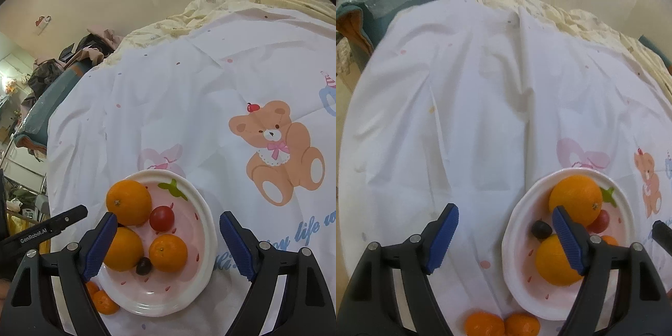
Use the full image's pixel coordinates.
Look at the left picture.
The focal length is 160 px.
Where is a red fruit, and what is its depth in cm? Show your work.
Location: (162, 218)
Opposite edges: (149, 218), (175, 218)
Size in the image = 175 - 149 = 26 px
Actual size ~ 3.2 cm
Depth = focal length * actual size / size in the image = 160 * 3.2 / 26 = 19.7 cm
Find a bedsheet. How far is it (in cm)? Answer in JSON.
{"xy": [175, 103], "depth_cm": 26.9}
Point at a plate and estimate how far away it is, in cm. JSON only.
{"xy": [202, 207], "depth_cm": 16.1}
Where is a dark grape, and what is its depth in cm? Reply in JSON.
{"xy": [144, 266], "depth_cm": 17.2}
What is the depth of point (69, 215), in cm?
16.3
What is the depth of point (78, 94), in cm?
44.3
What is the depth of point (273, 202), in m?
0.14
